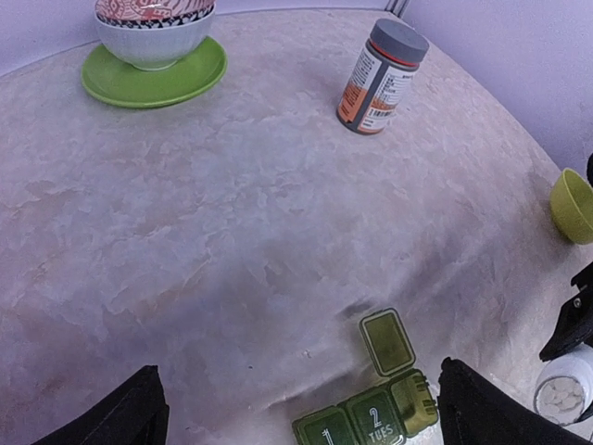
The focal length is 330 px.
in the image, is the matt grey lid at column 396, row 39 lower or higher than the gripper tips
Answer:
In the image, the matt grey lid at column 396, row 39 appears higher than the gripper tips.
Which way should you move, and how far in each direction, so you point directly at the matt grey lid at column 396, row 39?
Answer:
The offset is 8 centimeters to the right and 12 centimeters up.
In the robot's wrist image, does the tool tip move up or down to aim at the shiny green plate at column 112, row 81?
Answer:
Up, toward the shiny green plate at column 112, row 81.
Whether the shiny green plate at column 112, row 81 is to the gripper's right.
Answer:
No
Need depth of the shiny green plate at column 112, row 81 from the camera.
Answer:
26 centimeters, roughly.
